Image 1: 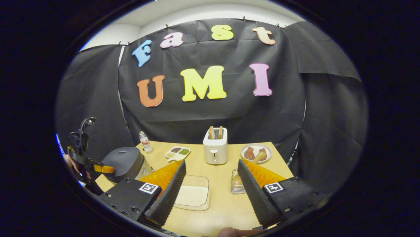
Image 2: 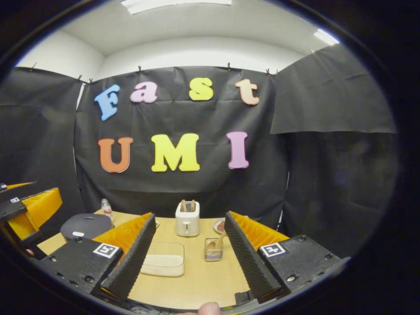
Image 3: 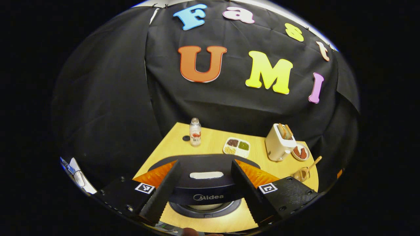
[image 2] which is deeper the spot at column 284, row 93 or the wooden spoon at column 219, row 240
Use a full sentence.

Seen from the camera, of the spot at column 284, row 93 and the wooden spoon at column 219, row 240 the further one is the spot at column 284, row 93.

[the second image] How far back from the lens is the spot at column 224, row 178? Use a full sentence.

The camera depth at the spot at column 224, row 178 is 1050 millimeters.

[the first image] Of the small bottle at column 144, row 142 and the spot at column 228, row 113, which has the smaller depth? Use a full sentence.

Weighing the small bottle at column 144, row 142 against the spot at column 228, row 113 for camera distance, the nearer is the small bottle at column 144, row 142.

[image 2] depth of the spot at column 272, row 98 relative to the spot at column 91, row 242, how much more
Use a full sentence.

From the viewpoint, the spot at column 272, row 98 is farther than the spot at column 91, row 242 by approximately 1121 millimeters.

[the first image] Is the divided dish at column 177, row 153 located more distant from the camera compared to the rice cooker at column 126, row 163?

yes

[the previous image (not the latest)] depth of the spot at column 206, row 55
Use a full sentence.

Along the camera's viewing axis, the spot at column 206, row 55 is 1141 millimeters out.

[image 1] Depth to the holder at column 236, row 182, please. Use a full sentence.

From where the picture was taken, the holder at column 236, row 182 is about 342 millimeters away.

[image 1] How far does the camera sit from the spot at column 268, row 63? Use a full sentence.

The spot at column 268, row 63 is at a depth of 675 millimeters.

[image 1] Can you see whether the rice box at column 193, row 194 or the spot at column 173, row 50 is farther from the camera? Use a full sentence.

Given the rice box at column 193, row 194 and the spot at column 173, row 50, the farther one from the lens is the spot at column 173, row 50.

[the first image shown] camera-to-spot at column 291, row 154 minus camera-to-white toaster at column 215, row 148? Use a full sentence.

Depth-wise, the spot at column 291, row 154 exceeds the white toaster at column 215, row 148 by 323 millimeters.

